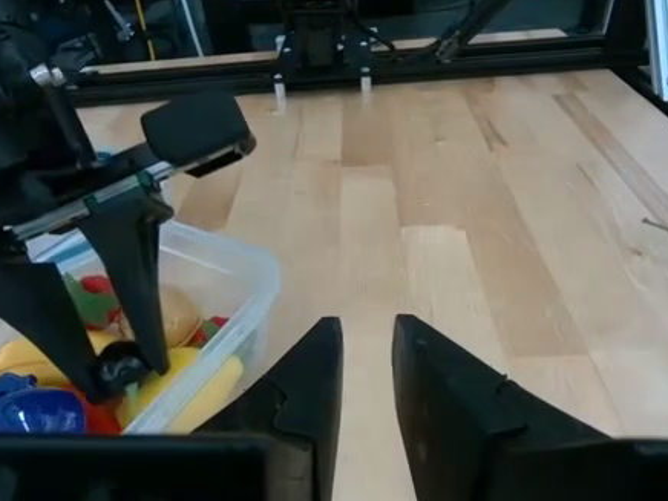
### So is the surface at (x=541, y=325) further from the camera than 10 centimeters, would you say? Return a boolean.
True

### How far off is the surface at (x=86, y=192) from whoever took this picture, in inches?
About 7.6 inches from the camera.

